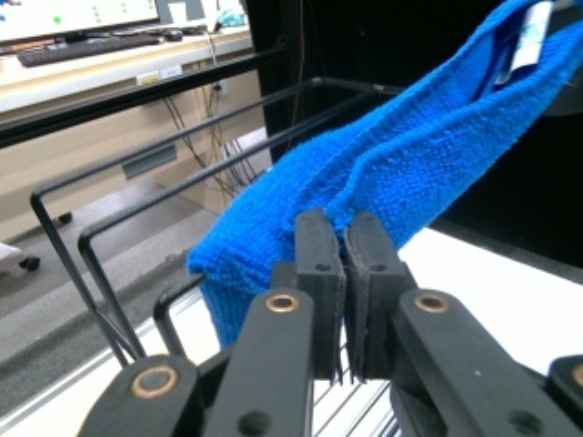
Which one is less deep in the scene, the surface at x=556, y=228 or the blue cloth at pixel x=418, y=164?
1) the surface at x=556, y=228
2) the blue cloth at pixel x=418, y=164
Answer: 2
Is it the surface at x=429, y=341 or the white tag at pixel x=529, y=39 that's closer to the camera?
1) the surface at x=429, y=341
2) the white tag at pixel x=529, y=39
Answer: 1
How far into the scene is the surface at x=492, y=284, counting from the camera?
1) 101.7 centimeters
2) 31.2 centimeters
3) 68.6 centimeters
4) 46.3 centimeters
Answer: 4
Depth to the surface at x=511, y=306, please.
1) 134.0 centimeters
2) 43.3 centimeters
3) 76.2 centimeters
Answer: 2
